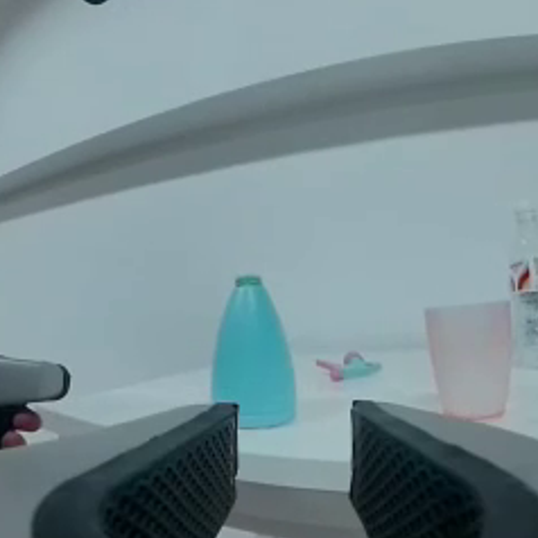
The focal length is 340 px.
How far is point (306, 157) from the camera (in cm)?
97.7
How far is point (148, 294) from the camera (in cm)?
108.3
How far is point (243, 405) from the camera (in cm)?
27.7
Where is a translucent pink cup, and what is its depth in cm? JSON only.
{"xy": [466, 335], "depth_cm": 24.9}
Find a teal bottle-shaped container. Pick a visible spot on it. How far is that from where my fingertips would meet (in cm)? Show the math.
Where the fingertips would meet: pixel (265, 396), depth ≈ 10.7 cm
Teal bottle-shaped container: pixel (252, 351), depth ≈ 29.4 cm
Forward = object depth − fingertip depth = 29.4 − 10.7 = 18.7 cm
Right of the fingertips ≈ -2.4 cm
Down from the fingertips ≈ 5.0 cm
Distance = √(forward² + right² + down²) = √(18.7² + (-2.4)² + 5.0²) = 19.5 cm
